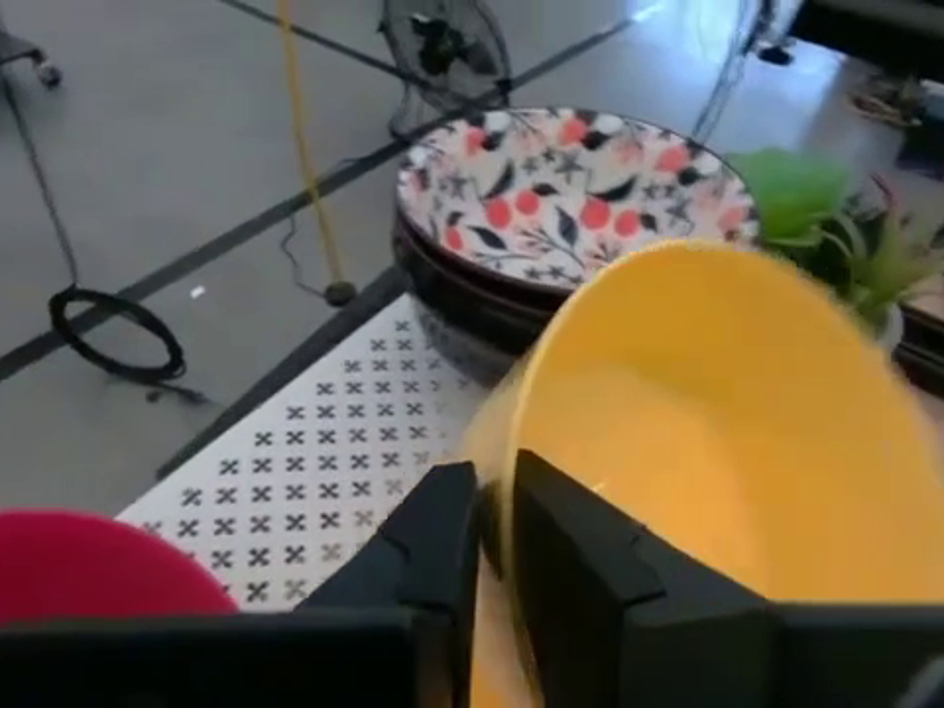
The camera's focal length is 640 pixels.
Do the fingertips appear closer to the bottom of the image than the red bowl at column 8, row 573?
No.
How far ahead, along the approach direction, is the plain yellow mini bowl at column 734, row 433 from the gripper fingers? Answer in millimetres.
Around 45 mm to go.
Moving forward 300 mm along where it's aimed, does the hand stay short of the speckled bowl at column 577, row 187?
no
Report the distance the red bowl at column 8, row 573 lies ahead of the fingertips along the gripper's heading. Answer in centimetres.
Close to 2.1 cm.
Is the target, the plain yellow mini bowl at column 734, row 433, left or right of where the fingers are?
Right, judging by the image.
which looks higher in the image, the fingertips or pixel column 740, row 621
In the image, the fingertips appear higher than pixel column 740, row 621.
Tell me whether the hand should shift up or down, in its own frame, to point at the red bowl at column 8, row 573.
To aim directly at the red bowl at column 8, row 573, the end effector must shift, in its own frame, down.
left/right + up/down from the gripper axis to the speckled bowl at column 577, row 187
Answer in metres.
The gripper should go 0.052 m to the right and 0.033 m up.
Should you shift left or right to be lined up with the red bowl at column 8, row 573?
Confirmed: left.
